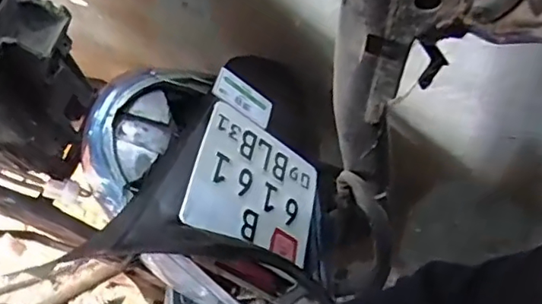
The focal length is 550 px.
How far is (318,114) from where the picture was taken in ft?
2.643

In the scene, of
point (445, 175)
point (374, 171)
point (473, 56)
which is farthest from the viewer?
point (445, 175)

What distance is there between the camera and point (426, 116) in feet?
2.570

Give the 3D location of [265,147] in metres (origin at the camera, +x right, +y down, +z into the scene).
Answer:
(-0.007, -0.005, 0.670)

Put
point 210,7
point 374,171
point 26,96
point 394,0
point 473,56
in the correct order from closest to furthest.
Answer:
point 394,0 → point 26,96 → point 374,171 → point 473,56 → point 210,7

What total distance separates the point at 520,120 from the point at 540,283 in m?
0.445

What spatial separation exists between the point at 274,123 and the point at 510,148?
332mm

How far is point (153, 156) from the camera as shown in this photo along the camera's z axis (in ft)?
2.131

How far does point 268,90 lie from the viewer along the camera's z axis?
792 millimetres

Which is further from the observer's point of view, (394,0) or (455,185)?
(455,185)

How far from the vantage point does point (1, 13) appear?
52.7cm

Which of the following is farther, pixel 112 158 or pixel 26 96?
pixel 112 158

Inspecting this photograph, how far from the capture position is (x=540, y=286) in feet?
1.045

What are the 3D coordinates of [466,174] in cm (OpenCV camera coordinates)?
(29.1, 3.3, 82.2)

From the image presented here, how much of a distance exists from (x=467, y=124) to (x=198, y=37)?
0.399 m

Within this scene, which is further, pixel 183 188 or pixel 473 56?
pixel 473 56

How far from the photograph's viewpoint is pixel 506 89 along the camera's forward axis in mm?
697

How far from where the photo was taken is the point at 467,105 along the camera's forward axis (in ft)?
2.422

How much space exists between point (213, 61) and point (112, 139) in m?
0.256

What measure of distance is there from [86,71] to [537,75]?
711 millimetres

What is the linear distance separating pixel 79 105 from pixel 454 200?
22.40 inches

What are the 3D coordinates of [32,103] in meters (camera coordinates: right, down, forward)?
(-0.244, -0.049, 0.559)

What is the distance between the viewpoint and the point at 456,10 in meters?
0.416
